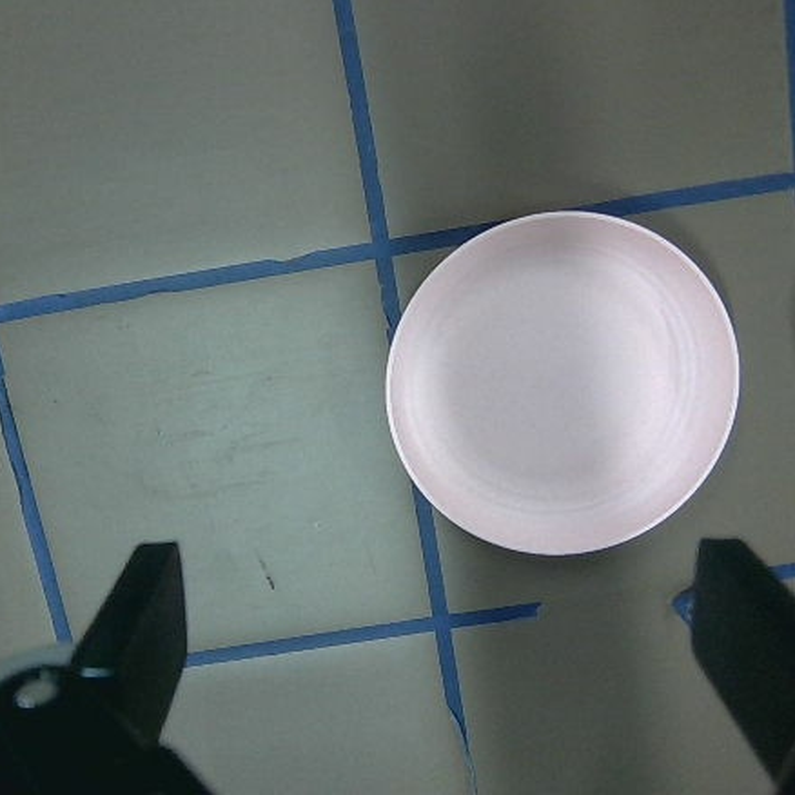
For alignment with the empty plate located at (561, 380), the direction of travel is right.
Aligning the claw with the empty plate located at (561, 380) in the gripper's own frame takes 3.5 inches to the right and 1.8 inches down.
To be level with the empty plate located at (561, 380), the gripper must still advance 13.3 inches.
